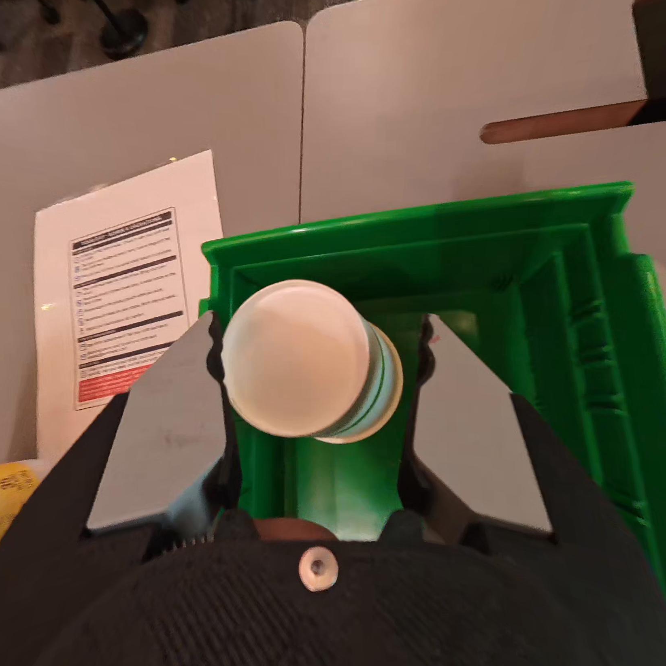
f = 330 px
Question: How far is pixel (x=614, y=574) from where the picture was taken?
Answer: 0.053 meters.

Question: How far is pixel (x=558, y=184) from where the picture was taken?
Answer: 0.259 meters.

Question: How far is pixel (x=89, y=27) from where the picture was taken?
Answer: 1.565 meters.

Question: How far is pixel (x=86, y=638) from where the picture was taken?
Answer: 0.041 meters.

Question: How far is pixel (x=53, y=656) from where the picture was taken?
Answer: 0.039 meters.

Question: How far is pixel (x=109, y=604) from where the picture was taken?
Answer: 0.044 meters.

